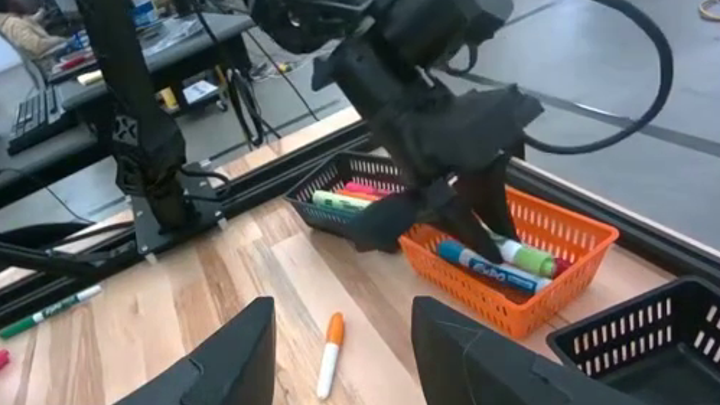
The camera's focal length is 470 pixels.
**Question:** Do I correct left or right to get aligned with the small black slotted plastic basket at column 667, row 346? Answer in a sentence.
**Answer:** To bring the tool in line with the small black slotted plastic basket at column 667, row 346, nudge it right.

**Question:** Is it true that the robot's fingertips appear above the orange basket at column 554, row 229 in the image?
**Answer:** No.

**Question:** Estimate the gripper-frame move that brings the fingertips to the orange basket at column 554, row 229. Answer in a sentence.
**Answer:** The fingertips will meet the orange basket at column 554, row 229 after a gripper-frame move of 21.2 centimetres right, 8.6 centimetres down and 28.4 centimetres forward.

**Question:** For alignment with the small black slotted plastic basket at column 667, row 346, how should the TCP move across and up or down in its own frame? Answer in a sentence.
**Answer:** The sideways and vertical offset from the gripper's axis to the small black slotted plastic basket at column 667, row 346 is 24.6 centimetres right and 13.3 centimetres down.

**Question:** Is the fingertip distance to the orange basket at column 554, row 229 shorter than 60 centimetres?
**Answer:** yes

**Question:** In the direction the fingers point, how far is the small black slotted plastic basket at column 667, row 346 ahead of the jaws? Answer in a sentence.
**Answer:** For the fingertips to be even with the small black slotted plastic basket at column 667, row 346, the arm must advance 17.8 centimetres.

